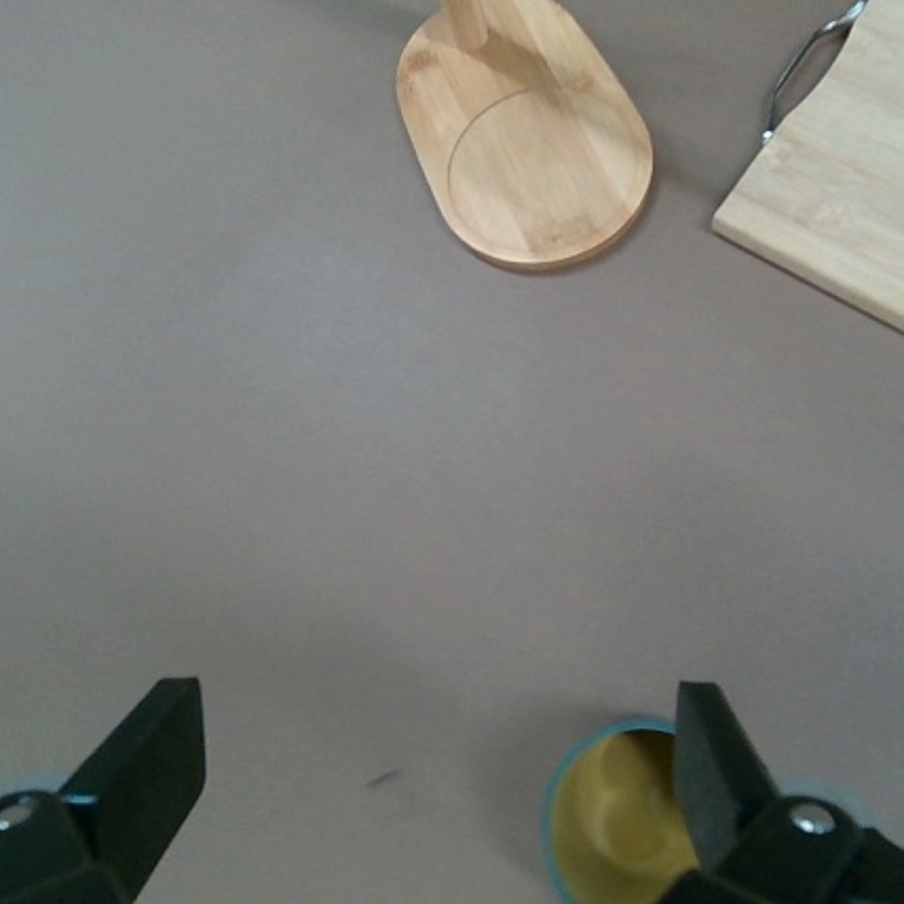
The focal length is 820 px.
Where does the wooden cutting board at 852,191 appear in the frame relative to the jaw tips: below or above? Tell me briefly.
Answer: The wooden cutting board at 852,191 appears above the jaw tips in the frame.
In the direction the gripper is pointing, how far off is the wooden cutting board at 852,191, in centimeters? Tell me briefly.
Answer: The wooden cutting board at 852,191: 31 centimetres.
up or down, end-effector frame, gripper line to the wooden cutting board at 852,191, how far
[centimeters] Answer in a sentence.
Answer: That's 17 centimetres up, gripper frame.
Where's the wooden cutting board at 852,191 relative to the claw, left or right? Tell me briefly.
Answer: Right!
